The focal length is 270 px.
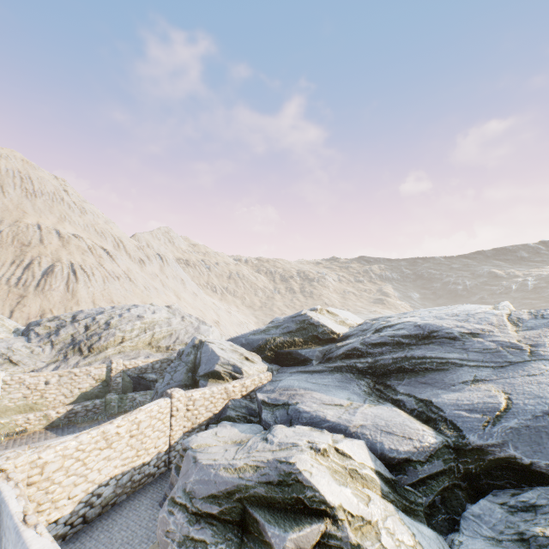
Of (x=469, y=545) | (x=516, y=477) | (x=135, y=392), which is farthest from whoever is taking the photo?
(x=135, y=392)

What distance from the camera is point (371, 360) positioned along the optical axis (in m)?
14.6

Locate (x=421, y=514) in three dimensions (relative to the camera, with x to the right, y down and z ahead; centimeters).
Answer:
(423, 689, 789)

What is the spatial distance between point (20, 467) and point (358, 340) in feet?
49.9

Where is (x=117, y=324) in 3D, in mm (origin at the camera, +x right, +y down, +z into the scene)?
(-14891, 4773, 26109)

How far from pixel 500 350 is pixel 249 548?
11.9 m

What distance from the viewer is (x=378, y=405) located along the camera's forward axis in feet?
37.3

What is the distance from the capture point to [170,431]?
483 inches

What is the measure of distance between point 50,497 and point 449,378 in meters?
14.5

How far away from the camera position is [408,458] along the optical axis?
816cm

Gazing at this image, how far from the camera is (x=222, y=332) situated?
7256cm

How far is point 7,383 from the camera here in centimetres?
1557

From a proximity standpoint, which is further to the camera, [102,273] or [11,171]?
[11,171]

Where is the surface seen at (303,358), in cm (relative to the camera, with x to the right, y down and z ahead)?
(194, 569, 1850)

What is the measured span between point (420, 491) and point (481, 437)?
2406 mm

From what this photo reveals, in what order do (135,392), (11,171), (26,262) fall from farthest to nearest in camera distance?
1. (11,171)
2. (26,262)
3. (135,392)

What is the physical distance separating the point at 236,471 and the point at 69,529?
6.39 m

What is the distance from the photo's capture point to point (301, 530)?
19.6 feet

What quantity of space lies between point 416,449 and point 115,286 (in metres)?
60.9

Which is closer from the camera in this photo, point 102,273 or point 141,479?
point 141,479

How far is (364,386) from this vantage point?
43.7 feet

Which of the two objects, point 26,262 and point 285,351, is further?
point 26,262

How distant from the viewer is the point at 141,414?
1111cm
